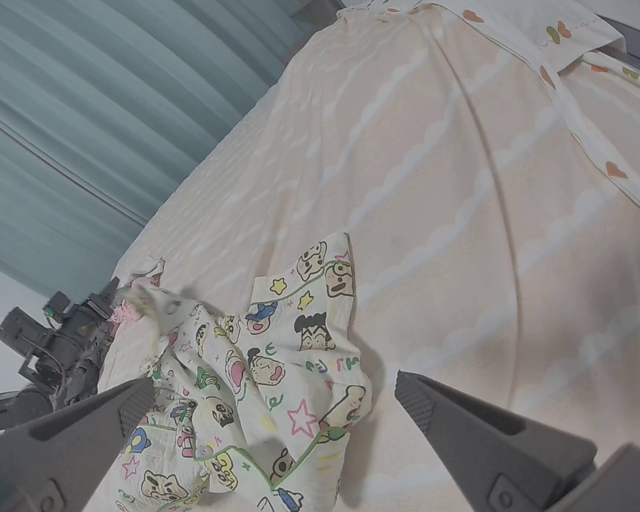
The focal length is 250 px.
point (x=399, y=348) distance to camera: 19 cm
extra camera distance point (x=157, y=92) compared to point (x=400, y=153): 78 cm
depth to point (x=352, y=44): 35 cm
range point (x=400, y=153) to point (x=157, y=92): 143 cm
est. distance point (x=451, y=426) to point (x=137, y=454): 31 cm
